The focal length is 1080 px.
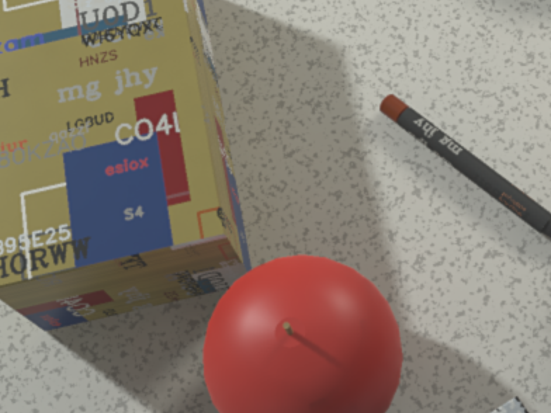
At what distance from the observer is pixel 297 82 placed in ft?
1.748

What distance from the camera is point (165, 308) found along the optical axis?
0.501 m

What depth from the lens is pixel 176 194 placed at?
1.465 feet

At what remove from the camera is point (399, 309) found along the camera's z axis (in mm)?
484

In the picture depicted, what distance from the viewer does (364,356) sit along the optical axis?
41.2 centimetres

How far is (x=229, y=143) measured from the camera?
0.526 m

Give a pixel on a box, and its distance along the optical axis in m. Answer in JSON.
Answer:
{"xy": [100, 127], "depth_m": 0.463}

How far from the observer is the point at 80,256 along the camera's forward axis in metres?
0.443

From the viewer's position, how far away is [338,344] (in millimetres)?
409

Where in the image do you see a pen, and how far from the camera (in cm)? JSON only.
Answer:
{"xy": [478, 172], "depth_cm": 49.0}
